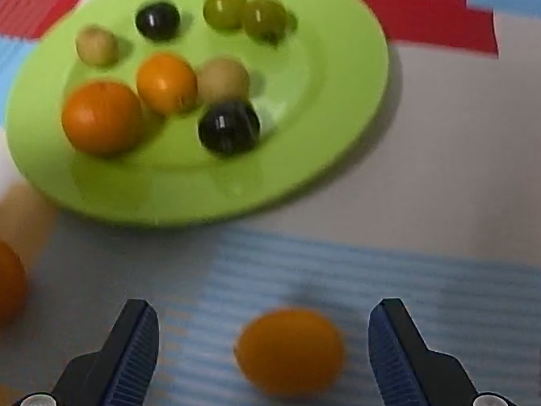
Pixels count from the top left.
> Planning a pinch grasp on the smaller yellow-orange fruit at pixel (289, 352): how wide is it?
38 millimeters.
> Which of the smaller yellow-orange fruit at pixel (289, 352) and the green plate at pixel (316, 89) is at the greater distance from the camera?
The green plate.
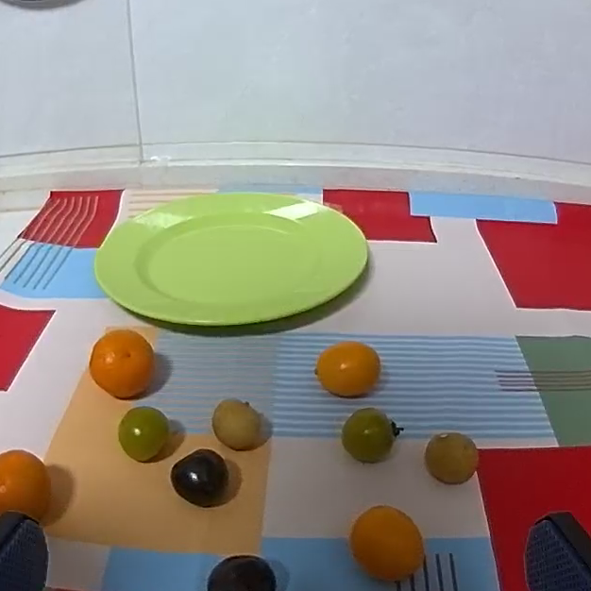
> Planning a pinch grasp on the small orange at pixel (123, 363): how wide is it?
38 millimeters.
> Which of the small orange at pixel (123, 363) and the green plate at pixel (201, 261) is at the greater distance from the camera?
The green plate.
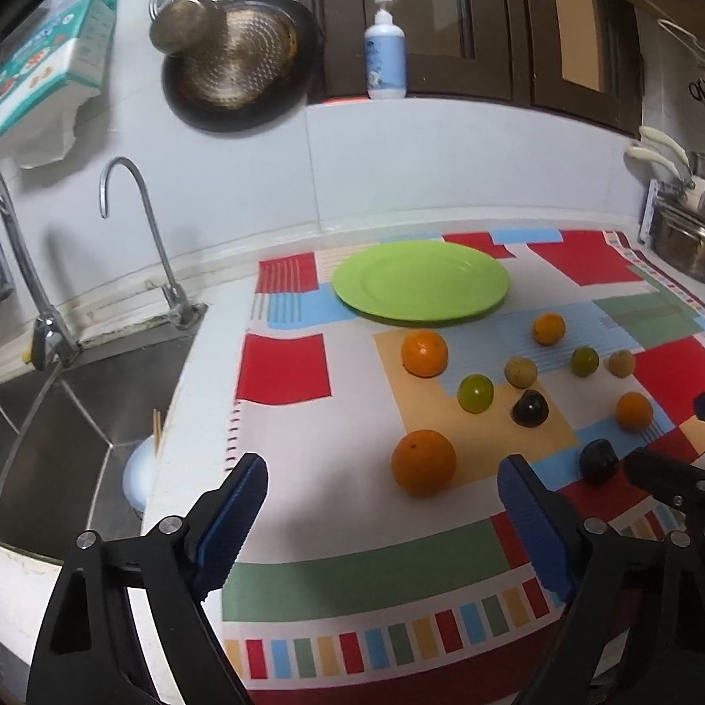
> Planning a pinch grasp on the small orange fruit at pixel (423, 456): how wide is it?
40 millimeters.
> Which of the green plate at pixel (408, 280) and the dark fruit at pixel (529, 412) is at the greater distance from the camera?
The green plate.
